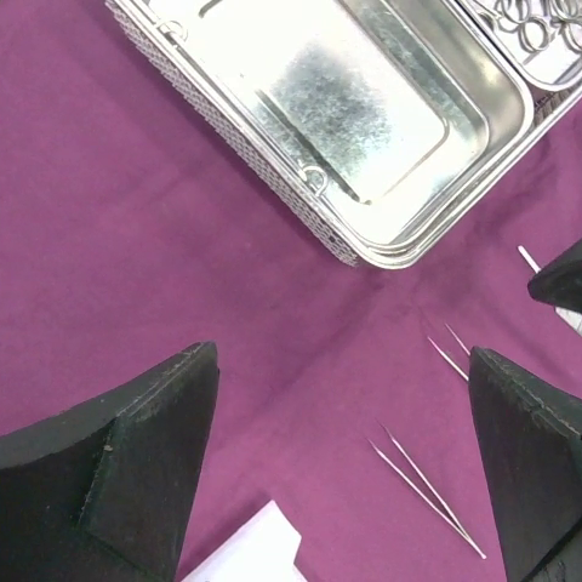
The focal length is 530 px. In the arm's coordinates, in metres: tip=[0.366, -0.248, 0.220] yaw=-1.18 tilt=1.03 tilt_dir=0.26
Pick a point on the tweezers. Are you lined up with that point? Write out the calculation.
Tweezers: pixel (441, 509)
Spot straight below the gripper: (282, 365)
Gap right in the picture ≈ 0.110 m
Gap up in the picture ≈ -0.097 m
Picture right, in the arm's axes = (cos(yaw), sin(yaw)) = (cos(-1.18), sin(-1.18)) = (0.381, -0.925)
Picture up, in the arm's axes = (-sin(yaw), cos(yaw)) = (0.925, 0.381)
Move = gap right × picture right + gap up × picture up = 0.110 × (0.381, -0.925) + (-0.097) × (0.925, 0.381) = (-0.048, -0.139) m
Target = tip + move = (0.366, -0.248) + (-0.048, -0.139) = (0.318, -0.387) m
Distance to move = √((-0.048)² + (-0.139)²) = 0.147 m
Lined up (within 0.02 m)? 0.147 ≥ 0.02, so no
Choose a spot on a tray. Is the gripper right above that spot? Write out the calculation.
Tray: pixel (370, 97)
Spot straight below the gripper: (282, 365)
Gap right in the picture ≈ 0.057 m
Gap up in the picture ≈ 0.185 m
Picture right, in the arm's axes = (cos(yaw), sin(yaw)) = (cos(-1.18), sin(-1.18)) = (0.381, -0.925)
Picture up, in the arm's axes = (-sin(yaw), cos(yaw)) = (0.925, 0.381)
Move = gap right × picture right + gap up × picture up = 0.057 × (0.381, -0.925) + 0.185 × (0.925, 0.381) = (0.193, 0.018) m
Target = tip + move = (0.366, -0.248) + (0.193, 0.018) = (0.559, -0.230) m
Distance to move = √(0.193² + 0.018²) = 0.194 m
Lined up (within 0.02 m)? 0.194 ≥ 0.02, so no
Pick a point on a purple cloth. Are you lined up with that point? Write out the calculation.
Purple cloth: pixel (66, 241)
Spot straight below the gripper: (282, 365)
Gap right in the picture ≈ -0.134 m
Gap up in the picture ≈ 0.075 m
Picture right, in the arm's axes = (cos(yaw), sin(yaw)) = (cos(-1.18), sin(-1.18)) = (0.381, -0.925)
Picture up, in the arm's axes = (-sin(yaw), cos(yaw)) = (0.925, 0.381)
Move = gap right × picture right + gap up × picture up = -0.134 × (0.381, -0.925) + 0.075 × (0.925, 0.381) = (0.018, 0.153) m
Target = tip + move = (0.366, -0.248) + (0.018, 0.153) = (0.384, -0.095) m
Distance to move = √(0.018² + 0.153²) = 0.154 m
Lined up (within 0.02 m)? 0.154 ≥ 0.02, so no
